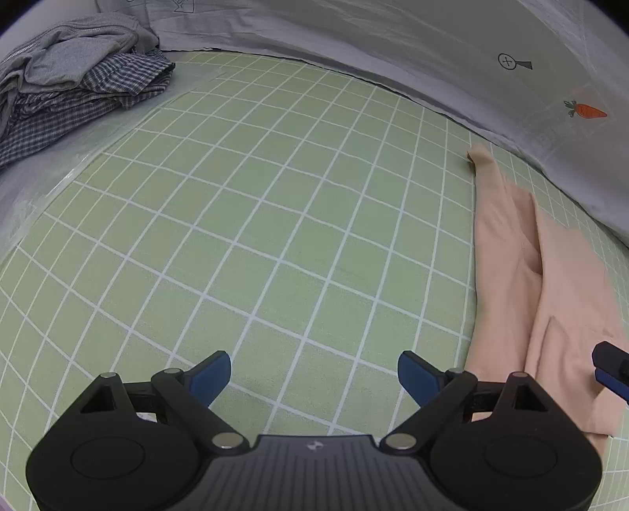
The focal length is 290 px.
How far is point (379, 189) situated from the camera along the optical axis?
0.252 m

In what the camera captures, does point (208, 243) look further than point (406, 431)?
Yes

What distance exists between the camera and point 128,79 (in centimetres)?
24.3

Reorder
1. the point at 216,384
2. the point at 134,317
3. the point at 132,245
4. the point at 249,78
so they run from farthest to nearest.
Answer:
the point at 249,78 → the point at 132,245 → the point at 134,317 → the point at 216,384

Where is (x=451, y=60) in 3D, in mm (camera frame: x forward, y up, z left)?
(285, 317, -193)

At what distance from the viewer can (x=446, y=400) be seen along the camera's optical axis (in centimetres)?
7.6

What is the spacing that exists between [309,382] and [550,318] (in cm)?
21.0

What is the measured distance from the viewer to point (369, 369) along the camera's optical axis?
0.186 meters

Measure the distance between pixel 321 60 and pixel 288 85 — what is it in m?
0.096

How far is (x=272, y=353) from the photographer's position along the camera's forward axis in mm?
182

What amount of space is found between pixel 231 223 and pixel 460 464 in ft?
0.695

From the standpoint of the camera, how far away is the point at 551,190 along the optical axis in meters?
0.323

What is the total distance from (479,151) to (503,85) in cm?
15.7

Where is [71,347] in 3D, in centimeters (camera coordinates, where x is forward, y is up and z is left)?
(16.0, -4.5, 17.9)

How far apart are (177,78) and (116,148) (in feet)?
0.532

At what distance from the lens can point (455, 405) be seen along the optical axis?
7.3cm

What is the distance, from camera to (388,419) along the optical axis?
0.174 metres

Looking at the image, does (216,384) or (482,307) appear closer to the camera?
(216,384)

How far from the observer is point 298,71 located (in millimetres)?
337

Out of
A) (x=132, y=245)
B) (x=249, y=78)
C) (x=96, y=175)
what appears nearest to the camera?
(x=132, y=245)

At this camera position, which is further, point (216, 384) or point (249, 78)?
point (249, 78)

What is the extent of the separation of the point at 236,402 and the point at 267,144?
229mm

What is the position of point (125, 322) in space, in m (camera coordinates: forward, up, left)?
(0.175, -0.024, 0.132)
